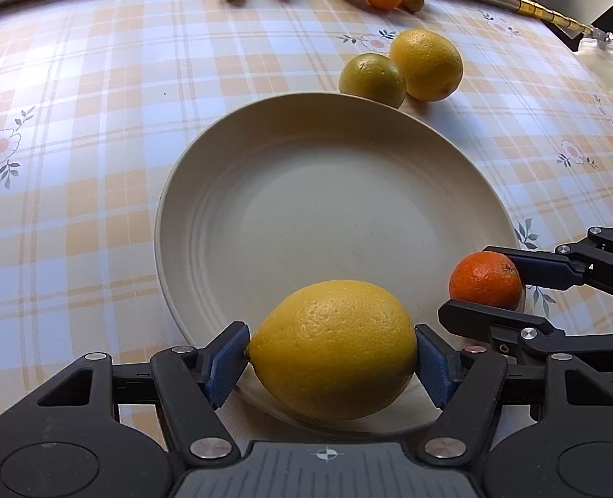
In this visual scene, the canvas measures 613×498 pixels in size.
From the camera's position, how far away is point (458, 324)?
178mm

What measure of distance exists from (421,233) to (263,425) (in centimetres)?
14.0

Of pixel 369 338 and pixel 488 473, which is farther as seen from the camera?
pixel 369 338

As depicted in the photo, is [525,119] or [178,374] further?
[525,119]

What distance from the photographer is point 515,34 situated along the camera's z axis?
42.9 cm

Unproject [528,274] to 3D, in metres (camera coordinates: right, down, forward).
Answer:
(0.115, 0.014, 0.184)

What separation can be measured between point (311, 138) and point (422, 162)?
0.075 metres

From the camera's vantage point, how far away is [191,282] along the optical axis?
0.177 metres

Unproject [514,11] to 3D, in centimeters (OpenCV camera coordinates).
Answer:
(32.1, -37.1, 47.7)

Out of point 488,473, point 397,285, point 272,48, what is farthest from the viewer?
point 272,48

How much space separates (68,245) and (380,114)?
0.667 ft

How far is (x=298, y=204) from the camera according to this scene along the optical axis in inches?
8.79

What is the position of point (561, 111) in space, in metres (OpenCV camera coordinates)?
(0.277, -0.149, 0.351)

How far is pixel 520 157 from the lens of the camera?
29.1cm

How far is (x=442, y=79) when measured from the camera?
0.264 meters

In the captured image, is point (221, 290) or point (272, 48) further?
point (272, 48)

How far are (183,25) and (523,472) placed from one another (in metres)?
0.358

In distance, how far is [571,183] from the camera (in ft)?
0.957

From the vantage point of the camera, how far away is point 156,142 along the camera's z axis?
227mm

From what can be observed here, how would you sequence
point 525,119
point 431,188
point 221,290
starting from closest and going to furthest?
point 221,290
point 431,188
point 525,119

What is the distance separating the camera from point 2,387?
14.5 centimetres

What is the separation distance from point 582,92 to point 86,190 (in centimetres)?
54.7

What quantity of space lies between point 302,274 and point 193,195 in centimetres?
6.9
